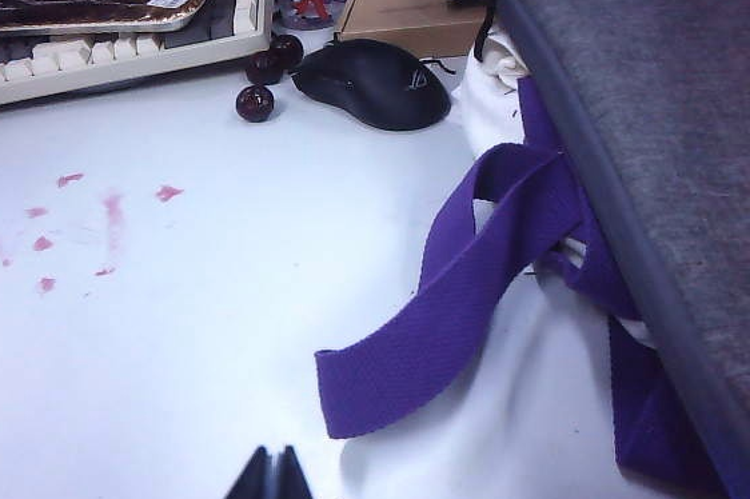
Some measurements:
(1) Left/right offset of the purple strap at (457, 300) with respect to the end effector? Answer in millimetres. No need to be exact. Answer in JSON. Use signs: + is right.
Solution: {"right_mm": 52}
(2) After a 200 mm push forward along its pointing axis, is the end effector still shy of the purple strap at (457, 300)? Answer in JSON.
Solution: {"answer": false}
